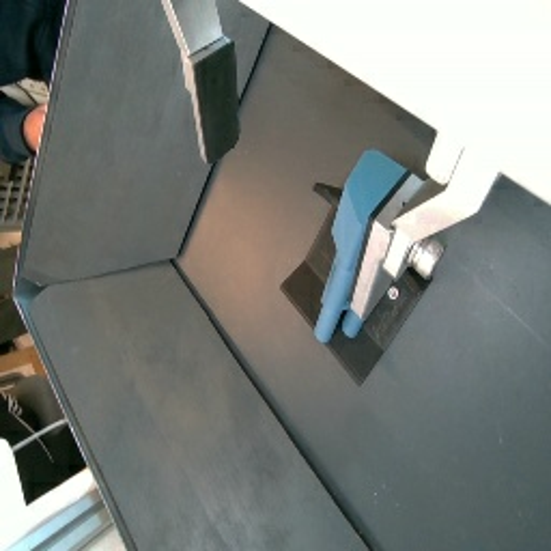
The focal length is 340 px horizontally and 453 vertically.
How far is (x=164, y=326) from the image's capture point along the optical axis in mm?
491

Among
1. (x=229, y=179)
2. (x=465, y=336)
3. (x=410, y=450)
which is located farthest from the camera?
(x=229, y=179)

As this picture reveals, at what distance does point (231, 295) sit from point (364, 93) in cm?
25.8

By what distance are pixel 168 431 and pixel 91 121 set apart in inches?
12.59

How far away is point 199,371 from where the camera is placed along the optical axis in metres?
0.464

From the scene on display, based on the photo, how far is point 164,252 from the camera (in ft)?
1.696

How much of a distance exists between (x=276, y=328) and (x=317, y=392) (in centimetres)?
8.0

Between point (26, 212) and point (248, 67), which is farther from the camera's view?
point (26, 212)

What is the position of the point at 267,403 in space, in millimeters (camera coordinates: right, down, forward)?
(-2, 130, 456)

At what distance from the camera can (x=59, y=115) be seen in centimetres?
42.8

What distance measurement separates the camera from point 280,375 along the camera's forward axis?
44.1 cm

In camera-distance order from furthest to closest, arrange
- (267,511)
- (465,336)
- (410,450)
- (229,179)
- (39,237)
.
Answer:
(39,237) > (229,179) > (267,511) > (410,450) > (465,336)

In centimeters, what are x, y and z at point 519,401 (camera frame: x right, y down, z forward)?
(22.9, 8.6, 30.4)

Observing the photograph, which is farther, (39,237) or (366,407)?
(39,237)

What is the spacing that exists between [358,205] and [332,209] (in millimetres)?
144

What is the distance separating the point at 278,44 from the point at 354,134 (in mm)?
132

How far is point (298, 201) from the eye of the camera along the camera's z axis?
40.9 cm

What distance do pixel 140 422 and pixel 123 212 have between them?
22.4 centimetres

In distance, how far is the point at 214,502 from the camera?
0.404 metres

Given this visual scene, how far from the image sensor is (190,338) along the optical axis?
0.482 meters

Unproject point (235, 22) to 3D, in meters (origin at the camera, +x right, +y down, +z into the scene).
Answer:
(-0.040, -0.228, 0.399)

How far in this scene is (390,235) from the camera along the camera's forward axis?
0.099 m

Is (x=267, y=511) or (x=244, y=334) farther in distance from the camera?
(x=244, y=334)
